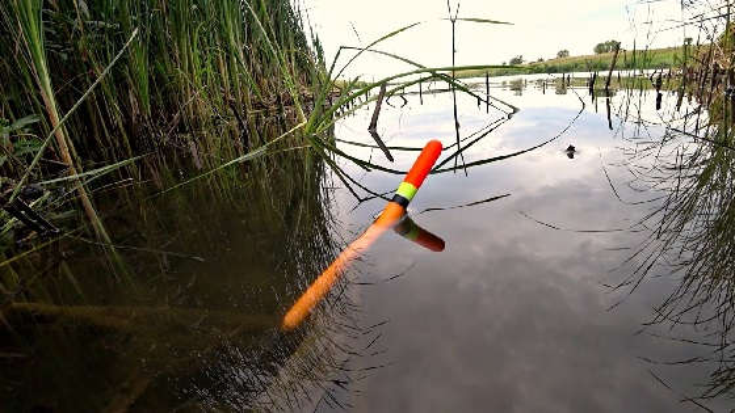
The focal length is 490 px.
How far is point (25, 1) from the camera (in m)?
0.358
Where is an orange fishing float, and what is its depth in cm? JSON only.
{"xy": [369, 236], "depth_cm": 32.9}
